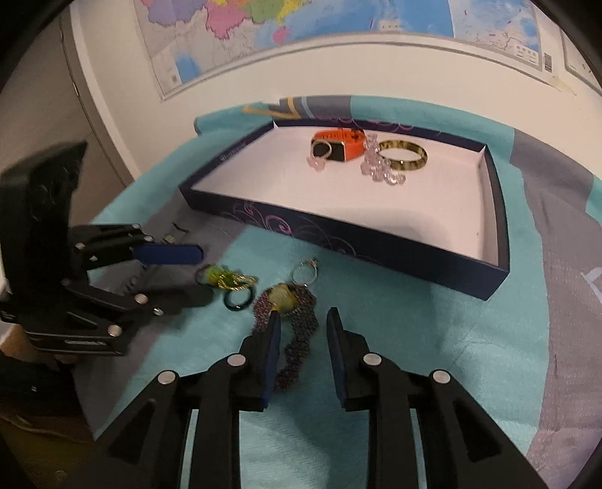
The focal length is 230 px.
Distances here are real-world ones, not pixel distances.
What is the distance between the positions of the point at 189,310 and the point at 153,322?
3.8 centimetres

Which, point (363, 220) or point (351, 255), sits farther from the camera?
point (363, 220)

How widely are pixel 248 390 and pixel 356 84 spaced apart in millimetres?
394

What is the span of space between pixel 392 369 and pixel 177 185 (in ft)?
1.163

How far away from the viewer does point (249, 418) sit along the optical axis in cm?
10.0

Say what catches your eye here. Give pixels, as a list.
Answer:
- beaded bracelet (297, 339)

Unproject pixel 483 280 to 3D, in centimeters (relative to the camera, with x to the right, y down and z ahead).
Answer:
(10.1, 1.1, 9.9)

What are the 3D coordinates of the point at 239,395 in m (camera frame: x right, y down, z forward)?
(-0.020, 0.043, 0.063)

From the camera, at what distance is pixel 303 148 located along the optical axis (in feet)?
0.893

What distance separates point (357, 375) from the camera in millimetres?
72

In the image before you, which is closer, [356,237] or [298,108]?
[356,237]

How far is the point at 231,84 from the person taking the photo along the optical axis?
14.96 inches

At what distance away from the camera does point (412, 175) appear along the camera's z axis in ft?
0.644

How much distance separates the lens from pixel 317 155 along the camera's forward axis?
24.3cm

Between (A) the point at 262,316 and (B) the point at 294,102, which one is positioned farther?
(B) the point at 294,102

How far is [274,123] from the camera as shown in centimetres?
30.5

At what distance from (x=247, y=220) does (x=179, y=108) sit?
62.0 centimetres

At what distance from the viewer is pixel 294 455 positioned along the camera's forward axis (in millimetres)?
83
